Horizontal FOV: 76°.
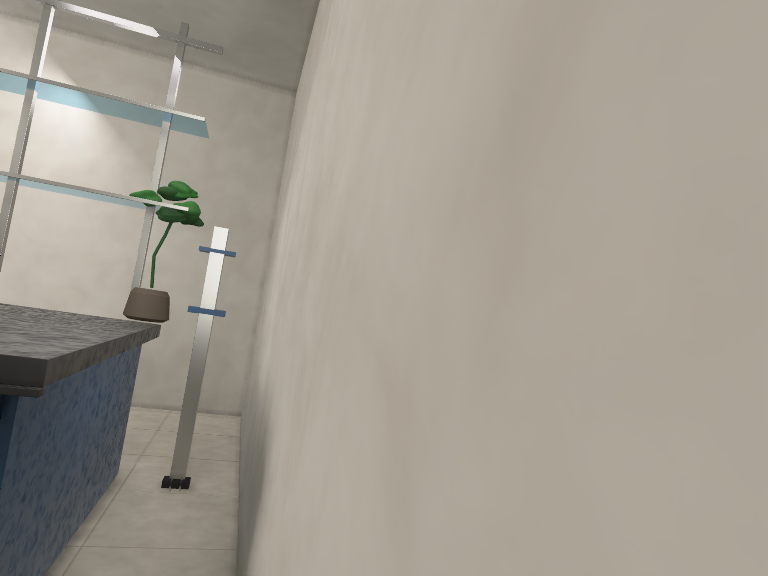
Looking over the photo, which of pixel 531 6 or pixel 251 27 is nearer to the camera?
pixel 531 6

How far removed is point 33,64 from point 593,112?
3648mm

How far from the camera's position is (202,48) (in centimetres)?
317.2

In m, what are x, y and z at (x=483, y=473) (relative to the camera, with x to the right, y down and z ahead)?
(0.058, 0.109, 0.289)

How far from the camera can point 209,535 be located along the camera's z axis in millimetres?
2206

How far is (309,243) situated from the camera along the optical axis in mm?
1405

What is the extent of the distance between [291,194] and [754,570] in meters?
2.687

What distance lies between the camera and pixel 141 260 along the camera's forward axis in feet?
9.976

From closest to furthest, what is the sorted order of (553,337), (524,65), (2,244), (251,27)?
1. (553,337)
2. (524,65)
3. (2,244)
4. (251,27)

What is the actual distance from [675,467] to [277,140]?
4855 millimetres

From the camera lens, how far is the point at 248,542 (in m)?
1.690

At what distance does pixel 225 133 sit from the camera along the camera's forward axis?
4.538 meters

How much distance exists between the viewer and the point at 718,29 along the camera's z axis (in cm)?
18.2

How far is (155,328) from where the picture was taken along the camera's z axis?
2655mm

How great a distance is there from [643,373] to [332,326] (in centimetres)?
67.8

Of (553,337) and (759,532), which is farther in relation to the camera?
(553,337)

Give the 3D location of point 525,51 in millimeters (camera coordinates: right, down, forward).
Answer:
(94, -157, 327)

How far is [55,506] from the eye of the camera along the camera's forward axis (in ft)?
5.550

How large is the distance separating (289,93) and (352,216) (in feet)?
14.210

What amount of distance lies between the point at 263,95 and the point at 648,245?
494.9cm

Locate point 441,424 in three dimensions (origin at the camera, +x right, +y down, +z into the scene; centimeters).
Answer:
(4.2, 9.9, 35.6)

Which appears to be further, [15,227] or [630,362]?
[15,227]

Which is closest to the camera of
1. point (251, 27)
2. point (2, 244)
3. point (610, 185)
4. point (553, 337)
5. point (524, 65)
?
point (610, 185)
